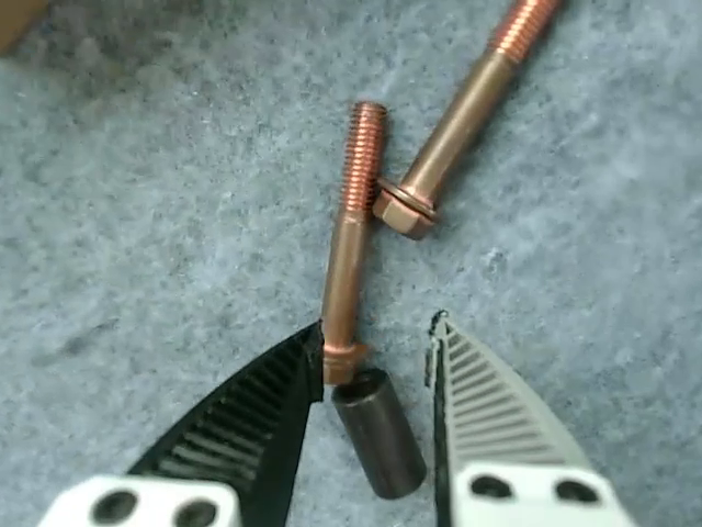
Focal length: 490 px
Measure the loose black sleeve for me, longest side. Use centimeters. A rough figure will do. Number only.
4
Say the depth of the loose black sleeve. Use centimeters. A rough figure will do. Number only.
14
